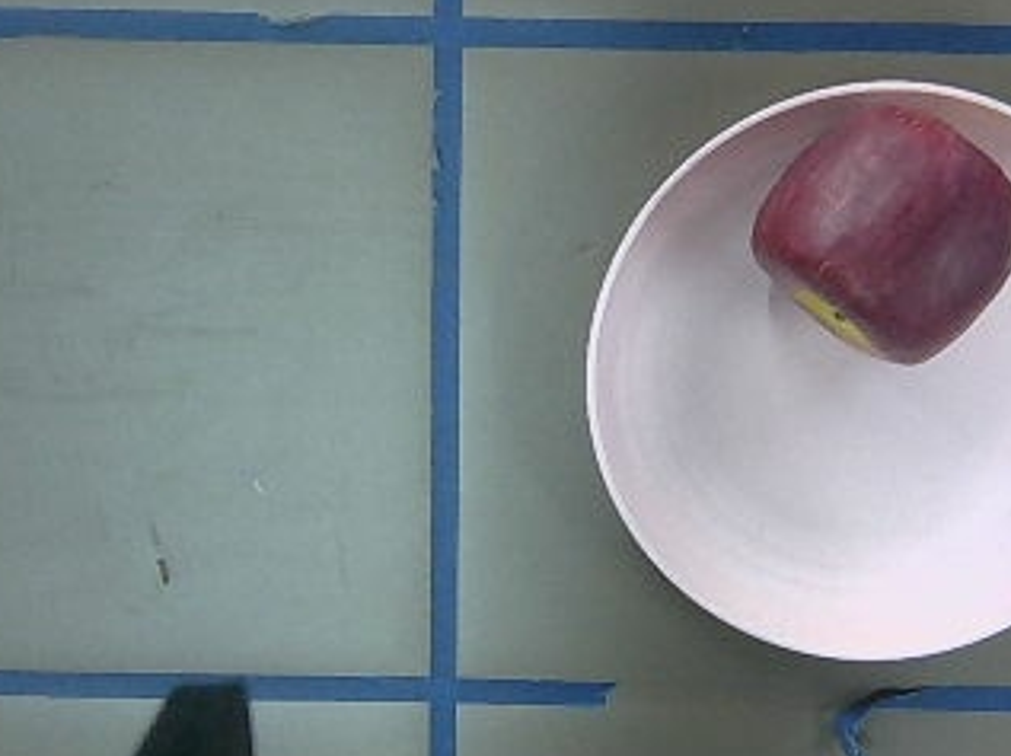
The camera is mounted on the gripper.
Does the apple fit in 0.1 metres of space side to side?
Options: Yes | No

Yes

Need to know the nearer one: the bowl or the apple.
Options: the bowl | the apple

the apple

